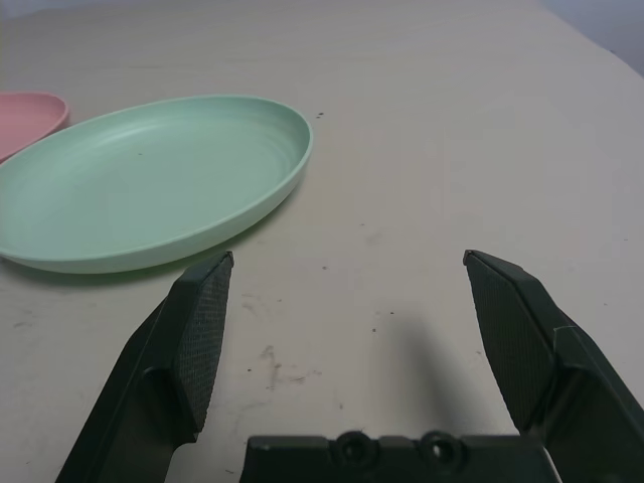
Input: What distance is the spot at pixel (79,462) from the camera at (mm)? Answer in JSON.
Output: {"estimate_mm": 62}
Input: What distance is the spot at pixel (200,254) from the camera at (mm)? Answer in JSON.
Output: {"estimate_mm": 196}
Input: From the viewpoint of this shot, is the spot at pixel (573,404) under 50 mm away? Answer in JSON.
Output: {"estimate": false}
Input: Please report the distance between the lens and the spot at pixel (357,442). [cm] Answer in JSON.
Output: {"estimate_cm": 6.3}
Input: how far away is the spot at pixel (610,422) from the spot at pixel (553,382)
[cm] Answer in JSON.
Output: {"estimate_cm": 1.1}
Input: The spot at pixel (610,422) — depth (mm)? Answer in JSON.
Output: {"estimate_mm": 69}
